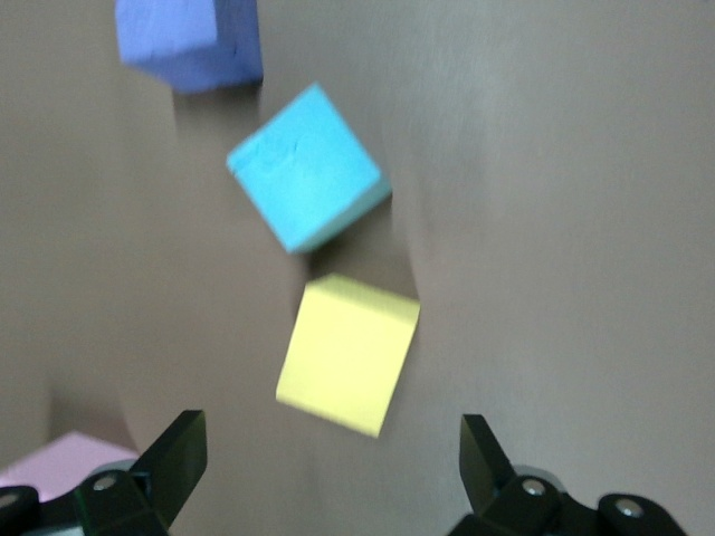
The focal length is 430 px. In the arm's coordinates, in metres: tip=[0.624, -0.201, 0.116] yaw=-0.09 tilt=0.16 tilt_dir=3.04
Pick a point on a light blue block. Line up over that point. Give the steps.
Light blue block: at (304, 168)
Where the gripper would land: (360, 381)
Offset right in the picture ≈ -0.026 m
Offset up in the picture ≈ 0.110 m
Picture right, in the arm's axes = (cos(yaw), sin(yaw)) = (cos(-0.09), sin(-0.09)) = (0.996, -0.090)
Picture up, in the arm's axes = (-sin(yaw), cos(yaw)) = (0.090, 0.996)
Move = offset right · picture right + offset up · picture up = -0.026 · (0.996, -0.090) + 0.110 · (0.090, 0.996) = (-0.016, 0.112) m
Target = tip + move = (0.624, -0.201) + (-0.016, 0.112) = (0.608, -0.089) m
Length of the move = √((-0.016)² + 0.112²) = 0.113 m
Lined up to begin with (within 0.02 m)? 0.113 ≥ 0.02, so no
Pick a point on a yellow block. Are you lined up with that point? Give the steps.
Yellow block: at (353, 329)
Where the gripper would land: (360, 381)
Offset right in the picture ≈ -0.002 m
Offset up in the picture ≈ 0.027 m
Picture right, in the arm's axes = (cos(yaw), sin(yaw)) = (cos(-0.09), sin(-0.09)) = (0.996, -0.090)
Picture up, in the arm's axes = (-sin(yaw), cos(yaw)) = (0.090, 0.996)
Move = offset right · picture right + offset up · picture up = -0.002 · (0.996, -0.090) + 0.027 · (0.090, 0.996) = (0.000, 0.027) m
Target = tip + move = (0.624, -0.201) + (0.000, 0.027) = (0.624, -0.174) m
Length of the move = √(0.000² + 0.027²) = 0.027 m
Lined up (within 0.02 m)? 0.027 ≥ 0.02, so no
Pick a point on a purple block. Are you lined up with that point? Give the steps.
Purple block: at (199, 45)
Where the gripper would land: (360, 381)
Offset right in the picture ≈ -0.081 m
Offset up in the picture ≈ 0.176 m
Picture right, in the arm's axes = (cos(yaw), sin(yaw)) = (cos(-0.09), sin(-0.09)) = (0.996, -0.090)
Picture up, in the arm's axes = (-sin(yaw), cos(yaw)) = (0.090, 0.996)
Move = offset right · picture right + offset up · picture up = -0.081 · (0.996, -0.090) + 0.176 · (0.090, 0.996) = (-0.065, 0.183) m
Target = tip + move = (0.624, -0.201) + (-0.065, 0.183) = (0.559, -0.018) m
Length of the move = √((-0.065)² + 0.183²) = 0.194 m
Lined up (within 0.02 m)? 0.194 ≥ 0.02, so no
